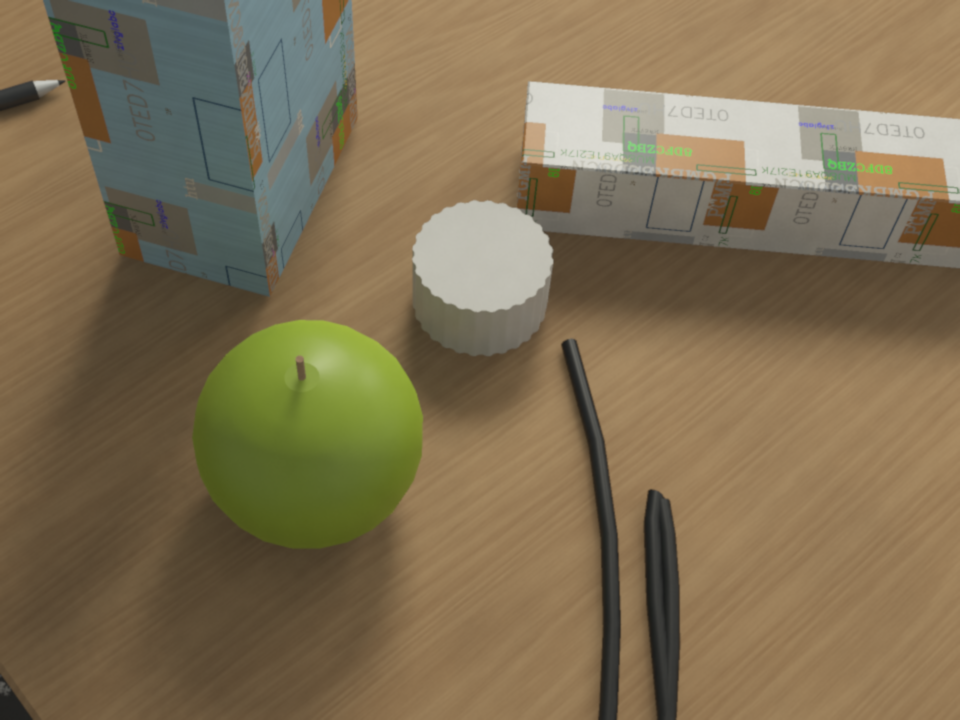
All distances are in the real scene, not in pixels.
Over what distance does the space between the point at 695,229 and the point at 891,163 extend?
0.077 meters

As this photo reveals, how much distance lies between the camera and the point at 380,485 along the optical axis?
41.1 centimetres

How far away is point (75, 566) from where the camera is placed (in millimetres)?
442

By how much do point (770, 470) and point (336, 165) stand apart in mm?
213

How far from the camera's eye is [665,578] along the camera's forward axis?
0.442 metres

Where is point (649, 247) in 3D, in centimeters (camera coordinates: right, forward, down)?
(6.7, 52.6, -4.5)

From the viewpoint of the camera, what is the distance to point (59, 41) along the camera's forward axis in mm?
420

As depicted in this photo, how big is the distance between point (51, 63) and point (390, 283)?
18.7 cm

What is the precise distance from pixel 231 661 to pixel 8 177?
9.00 inches

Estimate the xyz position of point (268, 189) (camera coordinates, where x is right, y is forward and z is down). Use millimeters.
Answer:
(-75, 468, -60)

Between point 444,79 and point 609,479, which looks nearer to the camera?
point 609,479

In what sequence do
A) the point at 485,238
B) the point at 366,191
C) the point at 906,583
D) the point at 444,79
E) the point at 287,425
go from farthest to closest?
the point at 444,79 → the point at 366,191 → the point at 485,238 → the point at 906,583 → the point at 287,425

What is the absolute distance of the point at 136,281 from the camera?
1.663 feet

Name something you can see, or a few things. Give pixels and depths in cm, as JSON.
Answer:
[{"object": "cap", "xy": [481, 277], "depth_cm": 47.9}]

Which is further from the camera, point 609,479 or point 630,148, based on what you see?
point 630,148

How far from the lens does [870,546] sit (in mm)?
458

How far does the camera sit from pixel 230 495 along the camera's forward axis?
0.409m

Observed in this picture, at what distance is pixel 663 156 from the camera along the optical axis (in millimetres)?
500
